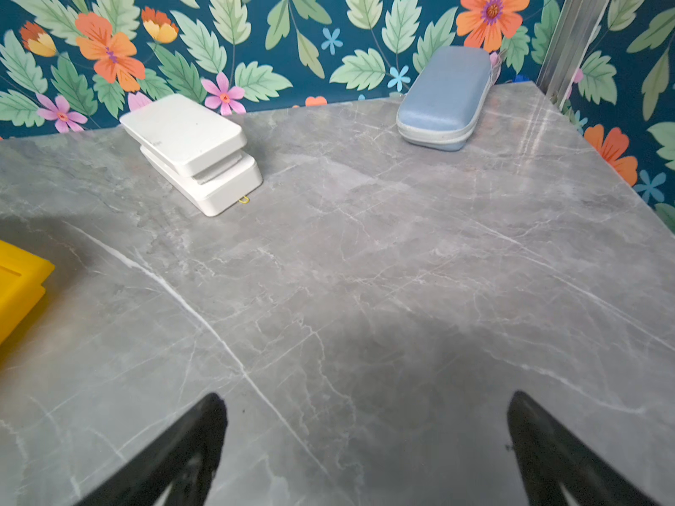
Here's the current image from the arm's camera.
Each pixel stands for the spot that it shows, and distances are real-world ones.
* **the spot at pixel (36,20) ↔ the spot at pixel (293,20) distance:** 30.3 centimeters
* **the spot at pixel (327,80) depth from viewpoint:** 38.3 centimeters
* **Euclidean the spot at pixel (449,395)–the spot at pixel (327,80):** 37.9 centimeters
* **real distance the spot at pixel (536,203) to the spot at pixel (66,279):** 41.5 centimeters
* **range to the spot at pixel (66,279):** 26.4 centimeters
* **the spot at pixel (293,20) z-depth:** 34.0 centimeters
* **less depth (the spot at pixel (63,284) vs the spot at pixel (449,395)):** the spot at pixel (449,395)
